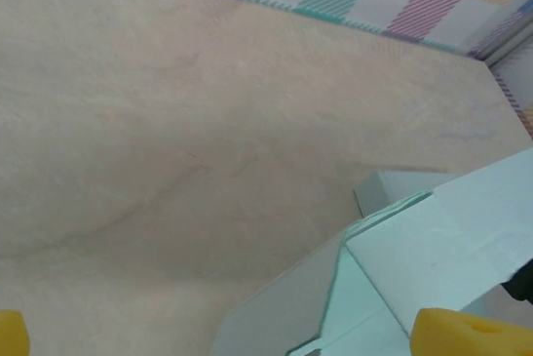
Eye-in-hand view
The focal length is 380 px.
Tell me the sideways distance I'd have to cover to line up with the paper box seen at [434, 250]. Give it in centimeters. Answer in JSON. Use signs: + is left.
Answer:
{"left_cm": -7.6}
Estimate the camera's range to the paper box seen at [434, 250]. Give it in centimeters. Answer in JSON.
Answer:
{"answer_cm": 13.4}
